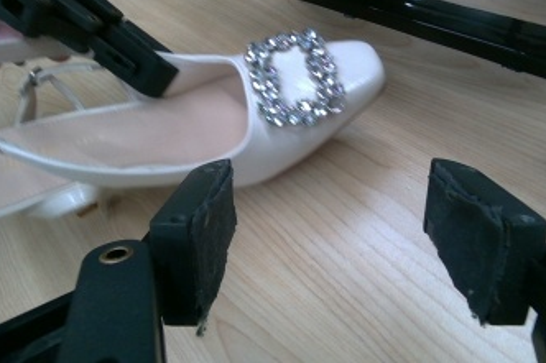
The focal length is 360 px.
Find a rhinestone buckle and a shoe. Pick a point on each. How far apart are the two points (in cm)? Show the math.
Rhinestone buckle: pixel (301, 112), depth ≈ 17.0 cm
Shoe: pixel (132, 145), depth ≈ 18.9 cm
Difference across the image ≈ 9.1 cm
Depth difference = 18.9 - 17.0 = 1.9 cm
Distance = sqrt(difference across the image^2 + depth difference^2) = sqrt(9.1^2 + 1.9^2) = 9.3 cm
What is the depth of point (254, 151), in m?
0.172
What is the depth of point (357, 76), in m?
0.184
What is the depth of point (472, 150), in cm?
20.4
